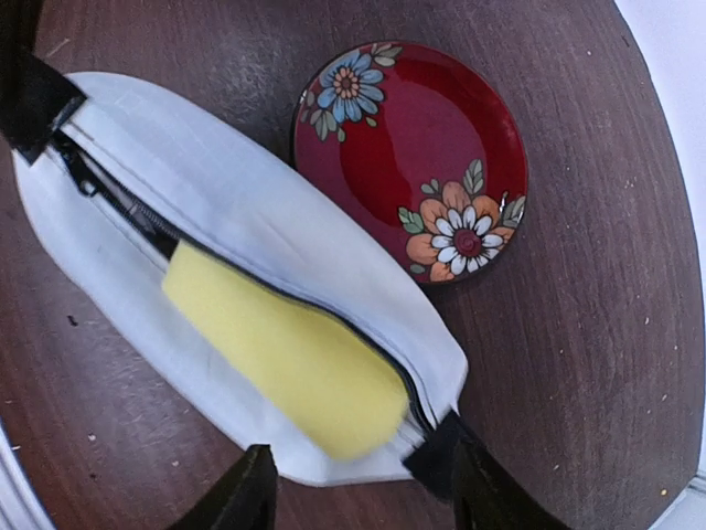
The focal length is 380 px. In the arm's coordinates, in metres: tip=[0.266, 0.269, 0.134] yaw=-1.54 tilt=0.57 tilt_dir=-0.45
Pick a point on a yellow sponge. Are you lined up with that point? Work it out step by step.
Yellow sponge: pixel (307, 363)
Where the gripper would land: (347, 439)
Gap right in the picture ≈ -0.012 m
Gap up in the picture ≈ 0.026 m
Picture right, in the arm's axes = (cos(yaw), sin(yaw)) = (cos(-1.54), sin(-1.54)) = (0.031, -1.000)
Picture up, in the arm's axes = (-sin(yaw), cos(yaw)) = (1.000, 0.031)
Move = gap right * picture right + gap up * picture up = -0.012 * (0.031, -1.000) + 0.026 * (1.000, 0.031) = (0.026, 0.013) m
Goal = tip + move = (0.266, 0.269) + (0.026, 0.013) = (0.292, 0.282) m
Distance to move = sqrt(0.026^2 + 0.013^2) = 0.029 m
Lined up (within 0.02 m)? 0.029 >= 0.02, so no
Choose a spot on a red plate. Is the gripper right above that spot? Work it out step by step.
Red plate: pixel (405, 137)
Where the gripper would land: (347, 439)
Gap right in the picture ≈ 0.061 m
Gap up in the picture ≈ 0.142 m
Picture right, in the arm's axes = (cos(yaw), sin(yaw)) = (cos(-1.54), sin(-1.54)) = (0.031, -1.000)
Picture up, in the arm's axes = (-sin(yaw), cos(yaw)) = (1.000, 0.031)
Move = gap right * picture right + gap up * picture up = 0.061 * (0.031, -1.000) + 0.142 * (1.000, 0.031) = (0.144, -0.057) m
Goal = tip + move = (0.266, 0.269) + (0.144, -0.057) = (0.410, 0.212) m
Distance to move = sqrt(0.144^2 + (-0.057)^2) = 0.155 m
Lined up (within 0.02 m)? 0.155 >= 0.02, so no
